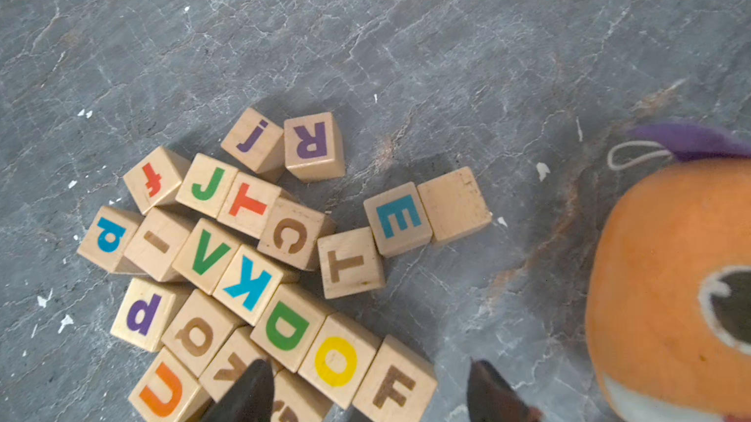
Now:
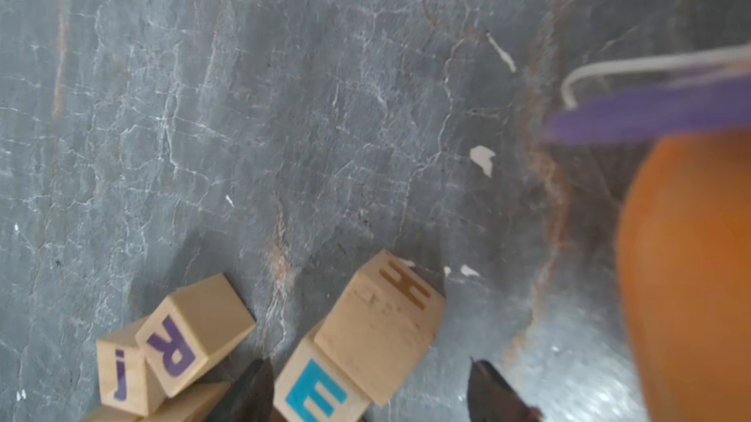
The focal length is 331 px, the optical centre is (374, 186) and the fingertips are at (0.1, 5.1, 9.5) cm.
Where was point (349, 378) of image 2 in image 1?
[428, 216]
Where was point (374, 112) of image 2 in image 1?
[497, 112]
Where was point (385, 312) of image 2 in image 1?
[472, 192]
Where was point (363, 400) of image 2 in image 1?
[430, 231]
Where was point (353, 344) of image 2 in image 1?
[442, 199]
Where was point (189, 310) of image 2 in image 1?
[335, 129]
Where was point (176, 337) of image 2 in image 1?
[319, 136]
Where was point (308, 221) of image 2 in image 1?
[421, 140]
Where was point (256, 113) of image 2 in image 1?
[427, 66]
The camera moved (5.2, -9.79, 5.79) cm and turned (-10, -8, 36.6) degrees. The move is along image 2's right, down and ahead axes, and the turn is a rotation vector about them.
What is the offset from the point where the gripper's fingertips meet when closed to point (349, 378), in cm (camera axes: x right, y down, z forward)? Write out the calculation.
In image 1: (428, 216)
Lens distortion: small
Corrected for the turn = (428, 216) rotated by (10, 8, -36.6) degrees = (464, 107)
Shift in y = 107 - 378 = -271 px
Pixels from centre = 107 - 186 = -79 px
Depth = (focal length * move down - pixels from centre * move ahead) / shift = (331 * (-9.79) - (-79) * 5.79) / (-271) = (-3240.49 - (-457.41)) / (-271) = -2783.08 / (-271) = 10.3 cm
Right of the camera: about -0.8 cm
Down from the camera: about 5.6 cm
Offset = (right, down, depth) - fingertips = (-0.8, 5.6, 10.3) - (0.1, 5.1, 9.5) = (-0.9, 0.5, 0.8) cm
Between the fingers? yes
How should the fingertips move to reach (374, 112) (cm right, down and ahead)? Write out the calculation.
In image 1: (497, 112)
Lens distortion: small
Corrected for the turn = (497, 112) rotated by (10, 8, -36.6) degrees = (463, -38)
Shift in y = -38 - 112 = -150 px
Pixels from centre = -38 - 186 = -224 px
Depth = (focal length * move down - pixels from centre * move ahead) / shift = (331 * (-9.79) - (-224) * 5.79) / (-150) = (-3240.49 - (-1296.96)) / (-150) = -1943.53 / (-150) = 13.0 cm
Right of the camera: about 0.0 cm
Down from the camera: about -2.7 cm
Offset = (right, down, depth) - fingertips = (0.0, -2.7, 13.0) - (0.1, 5.1, 9.5) = (-0.1, -7.8, 3.5) cm
Between the fingers? no
